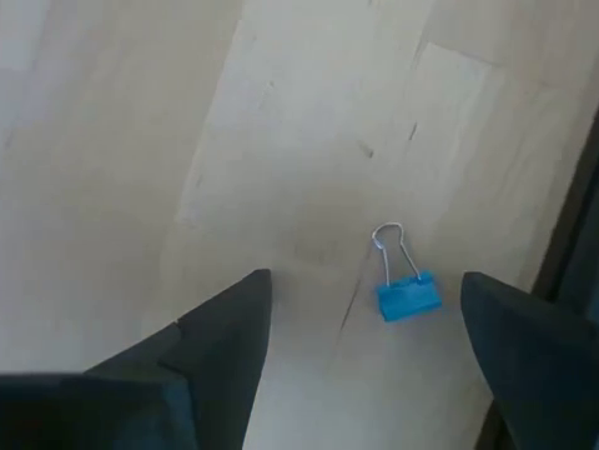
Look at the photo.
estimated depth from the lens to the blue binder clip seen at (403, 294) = 102 millimeters
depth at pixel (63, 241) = 105 millimeters
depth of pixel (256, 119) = 101 millimeters
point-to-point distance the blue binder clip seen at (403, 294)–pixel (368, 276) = 10 millimeters
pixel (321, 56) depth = 100 millimeters
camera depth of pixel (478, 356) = 83 millimeters
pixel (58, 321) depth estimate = 107 millimeters
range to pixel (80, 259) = 105 millimeters
